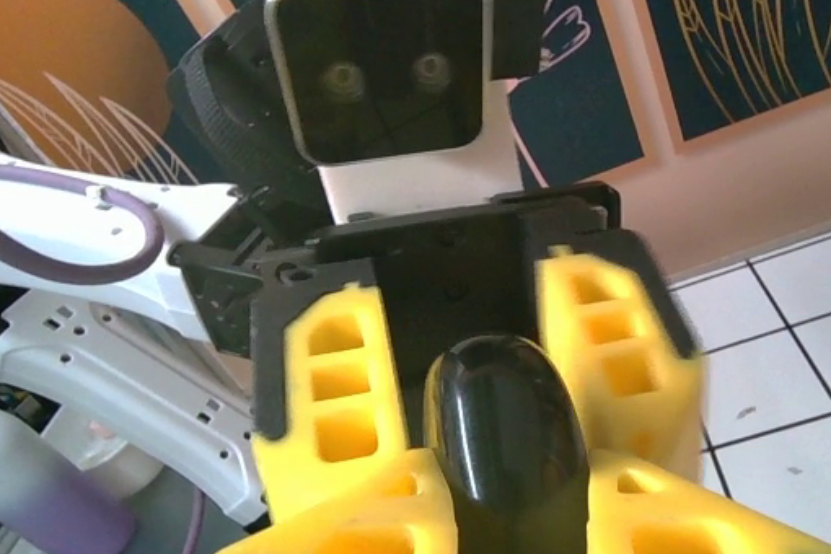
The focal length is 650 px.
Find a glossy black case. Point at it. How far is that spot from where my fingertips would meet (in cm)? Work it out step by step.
Where the fingertips would meet: pixel (522, 493), depth ≈ 9.3 cm
Glossy black case: pixel (509, 461), depth ≈ 8.0 cm
Forward = object depth - fingertip depth = 8.0 - 9.3 = -1.3 cm
Right of the fingertips ≈ -0.2 cm
Down from the fingertips ≈ -0.9 cm
Total distance = √(forward² + right² + down²) = √((-1.3)² + (-0.2)² + (-0.9)²) = 1.6 cm
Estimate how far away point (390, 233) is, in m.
0.16
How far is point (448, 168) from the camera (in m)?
0.17
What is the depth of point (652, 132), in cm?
66.1
